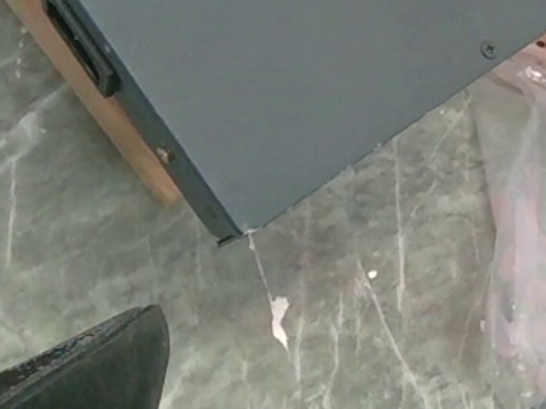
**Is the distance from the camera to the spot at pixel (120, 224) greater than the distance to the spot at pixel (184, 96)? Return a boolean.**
true

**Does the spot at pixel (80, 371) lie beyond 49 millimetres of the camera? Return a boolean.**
true

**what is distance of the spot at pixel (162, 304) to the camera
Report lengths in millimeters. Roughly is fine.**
approximately 445 millimetres

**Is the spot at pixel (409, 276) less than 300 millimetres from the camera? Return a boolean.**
false

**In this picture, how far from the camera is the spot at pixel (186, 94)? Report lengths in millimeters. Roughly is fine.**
approximately 206 millimetres

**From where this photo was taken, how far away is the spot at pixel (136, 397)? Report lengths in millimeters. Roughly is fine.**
approximately 139 millimetres

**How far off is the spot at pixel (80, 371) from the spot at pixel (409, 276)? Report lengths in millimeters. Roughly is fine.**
approximately 441 millimetres

